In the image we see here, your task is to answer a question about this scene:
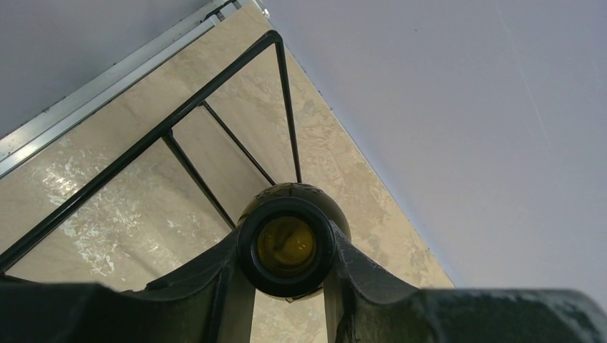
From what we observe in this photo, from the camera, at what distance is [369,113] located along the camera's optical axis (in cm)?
42.7

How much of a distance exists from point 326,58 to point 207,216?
0.812 feet

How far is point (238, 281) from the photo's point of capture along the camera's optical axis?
0.246 feet

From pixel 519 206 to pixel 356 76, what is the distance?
0.26m

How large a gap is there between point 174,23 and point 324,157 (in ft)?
0.83

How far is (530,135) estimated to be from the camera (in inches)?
12.07

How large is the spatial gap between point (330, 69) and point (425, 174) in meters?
0.20

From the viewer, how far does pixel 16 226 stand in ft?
0.88

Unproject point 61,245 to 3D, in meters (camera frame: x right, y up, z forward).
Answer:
(-0.231, -0.068, 0.286)

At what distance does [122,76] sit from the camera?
1.055 feet

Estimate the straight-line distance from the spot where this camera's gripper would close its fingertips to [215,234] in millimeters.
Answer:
243

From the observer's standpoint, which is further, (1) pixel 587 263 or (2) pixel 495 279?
(2) pixel 495 279

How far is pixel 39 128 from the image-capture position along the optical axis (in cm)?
28.6

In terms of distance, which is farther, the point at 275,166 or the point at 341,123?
the point at 341,123

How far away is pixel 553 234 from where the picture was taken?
1.254ft

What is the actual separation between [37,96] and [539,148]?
474mm

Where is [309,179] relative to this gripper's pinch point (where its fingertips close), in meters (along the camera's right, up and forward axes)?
(0.010, 0.016, 0.287)

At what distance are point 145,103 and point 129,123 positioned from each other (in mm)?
27

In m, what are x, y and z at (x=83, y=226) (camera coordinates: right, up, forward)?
(-0.216, -0.052, 0.295)

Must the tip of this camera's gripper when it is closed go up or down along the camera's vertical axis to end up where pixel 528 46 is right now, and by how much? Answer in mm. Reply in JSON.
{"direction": "up", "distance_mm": 129}

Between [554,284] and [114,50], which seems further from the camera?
[554,284]

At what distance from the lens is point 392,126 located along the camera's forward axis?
41.8cm

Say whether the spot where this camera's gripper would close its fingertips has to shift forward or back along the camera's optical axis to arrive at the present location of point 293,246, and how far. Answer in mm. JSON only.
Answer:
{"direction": "back", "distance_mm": 43}

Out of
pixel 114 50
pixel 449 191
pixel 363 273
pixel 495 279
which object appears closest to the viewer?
pixel 363 273

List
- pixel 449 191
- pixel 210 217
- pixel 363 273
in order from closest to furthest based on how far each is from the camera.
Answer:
1. pixel 363 273
2. pixel 210 217
3. pixel 449 191

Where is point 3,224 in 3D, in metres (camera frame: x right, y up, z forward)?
(-0.263, -0.045, 0.265)

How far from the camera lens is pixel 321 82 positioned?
0.44 m
